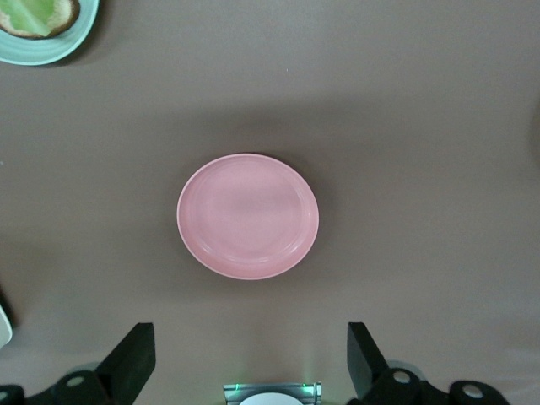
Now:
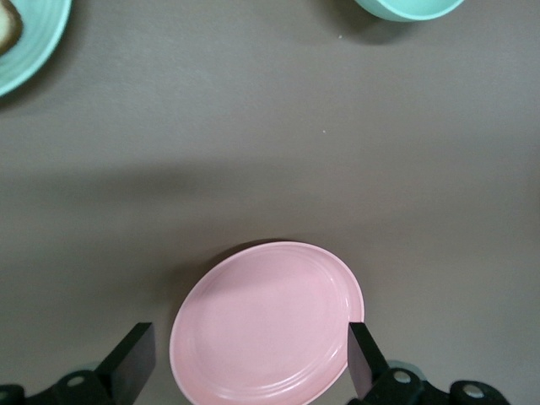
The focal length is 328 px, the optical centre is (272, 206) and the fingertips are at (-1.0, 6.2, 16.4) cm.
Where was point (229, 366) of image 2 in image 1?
[222, 239]
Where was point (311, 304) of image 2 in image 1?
[282, 209]
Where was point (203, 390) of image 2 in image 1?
[202, 249]
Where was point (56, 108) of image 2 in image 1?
[103, 58]
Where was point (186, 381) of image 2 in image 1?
[189, 240]
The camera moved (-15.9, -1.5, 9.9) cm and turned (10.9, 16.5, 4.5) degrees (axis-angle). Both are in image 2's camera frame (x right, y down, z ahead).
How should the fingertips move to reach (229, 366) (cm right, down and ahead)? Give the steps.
Same point in image 1: (222, 239)
Lens distortion: small
Without the rotation = (222, 239) rotated by (-10.9, -16.5, -4.5) degrees = (119, 319)
Shift in x = 119 - 229 = -110 px
Pixels from centre = 119 - 272 = -153 px
Depth = (focal length * move right - pixels from centre * move ahead) / shift = (328 * (-15.9) - (-153) * 9.9) / (-110) = (-5215.2 - (-1514.7)) / (-110) = -3700.5 / (-110) = 33.6 cm
Right of the camera ≈ -4.4 cm
Down from the camera ≈ 16.6 cm
Offset = (right, down, depth) - fingertips = (-4.4, 16.6, 33.6) - (-1.0, 6.2, 16.4) = (-3.4, 10.4, 17.2) cm
Between the fingers? no
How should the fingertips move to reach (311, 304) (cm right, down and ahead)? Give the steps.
Same point in image 1: (282, 209)
Lens distortion: small
Without the rotation = (282, 209) rotated by (-10.9, -16.5, -4.5) degrees = (187, 277)
Shift in x = 187 - 311 = -124 px
Pixels from centre = 187 - 272 = -85 px
Depth = (focal length * move right - pixels from centre * move ahead) / shift = (328 * (-15.9) - (-85) * 9.9) / (-124) = (-5215.2 - (-841.5)) / (-124) = -4373.7 / (-124) = 35.3 cm
Right of the camera = (x - centre x) * depth / focal length = (311 - 272) * 35.3 / 328 = 4.2 cm
Down from the camera = (y - centre y) * depth / focal length = (304 - 206) * 35.3 / 328 = 10.5 cm
Offset = (right, down, depth) - fingertips = (4.2, 10.5, 35.3) - (-1.0, 6.2, 16.4) = (5.2, 4.3, 18.9) cm
Between the fingers? no
